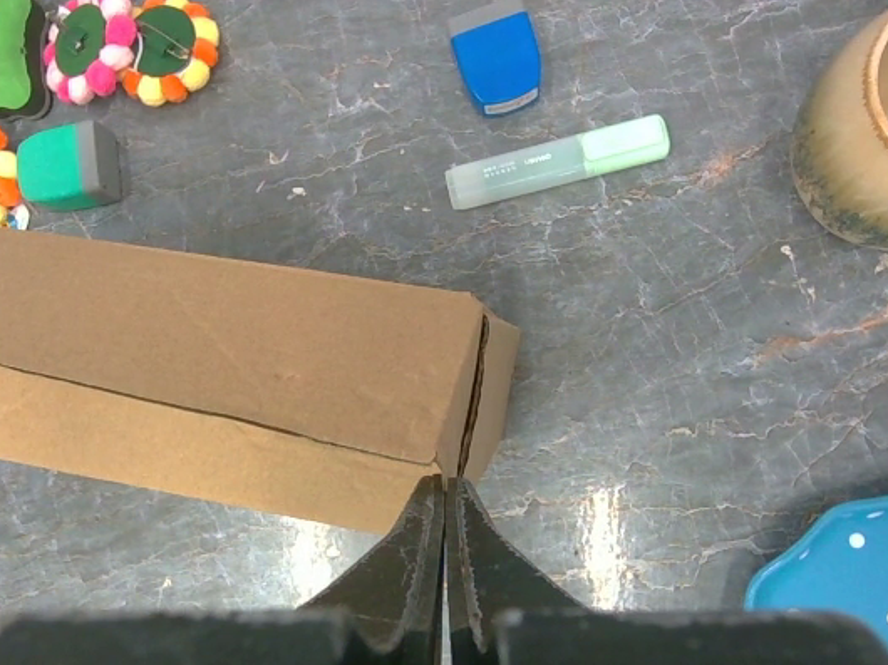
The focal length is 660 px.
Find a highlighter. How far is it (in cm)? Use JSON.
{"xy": [627, 144], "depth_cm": 33.5}
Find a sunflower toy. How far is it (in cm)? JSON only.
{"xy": [176, 56], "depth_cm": 36.7}
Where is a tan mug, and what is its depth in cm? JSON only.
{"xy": [865, 164], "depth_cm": 26.2}
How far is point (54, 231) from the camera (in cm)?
38.9
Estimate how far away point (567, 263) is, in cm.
35.1
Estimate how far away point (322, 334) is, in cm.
18.8
